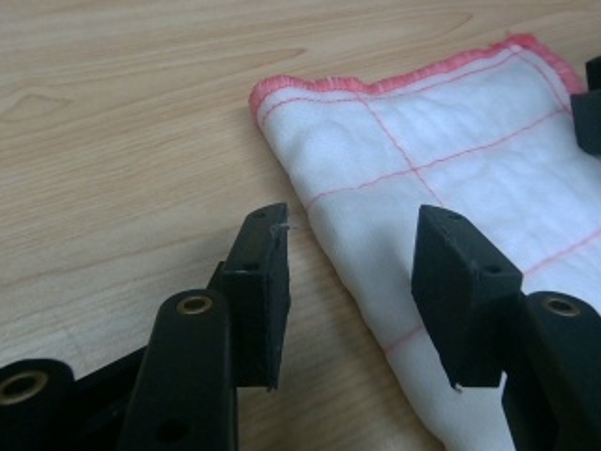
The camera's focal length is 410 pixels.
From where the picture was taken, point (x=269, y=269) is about 7.6 centimeters away.
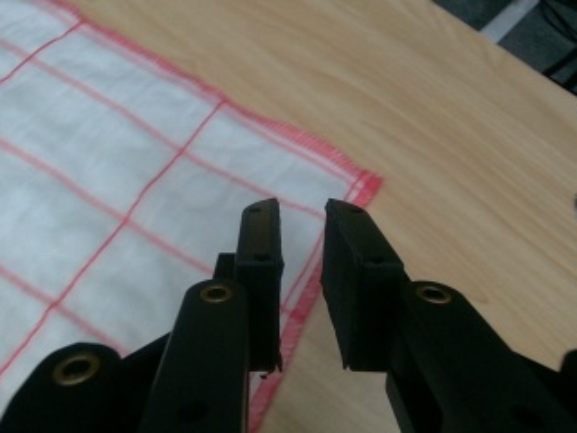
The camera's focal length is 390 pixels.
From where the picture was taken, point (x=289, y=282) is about 17.6 centimeters away.
